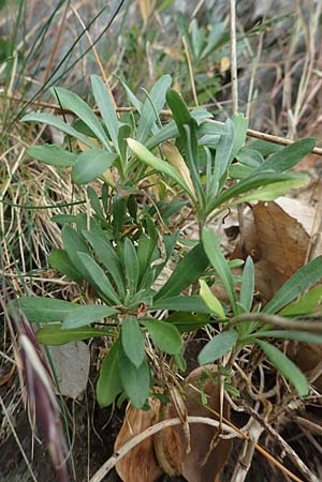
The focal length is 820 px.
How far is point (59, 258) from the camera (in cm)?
36.5
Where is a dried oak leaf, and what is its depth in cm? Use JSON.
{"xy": [274, 243], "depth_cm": 46.5}
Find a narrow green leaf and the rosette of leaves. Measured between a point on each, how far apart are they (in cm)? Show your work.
Narrow green leaf: pixel (251, 185), depth ≈ 32.9 cm
Rosette of leaves: pixel (120, 296), depth ≈ 35.8 cm
Gap across the image ≈ 7.1 cm
Depth gap = 35.8 − 32.9 = 2.9 cm
Straight-line distance = √(gap across the image² + depth gap²) = √(7.1² + 2.9²) = 7.7 cm
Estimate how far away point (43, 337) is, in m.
0.353
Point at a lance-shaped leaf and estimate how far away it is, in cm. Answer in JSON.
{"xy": [220, 265], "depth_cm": 34.1}
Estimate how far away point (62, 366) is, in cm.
40.6
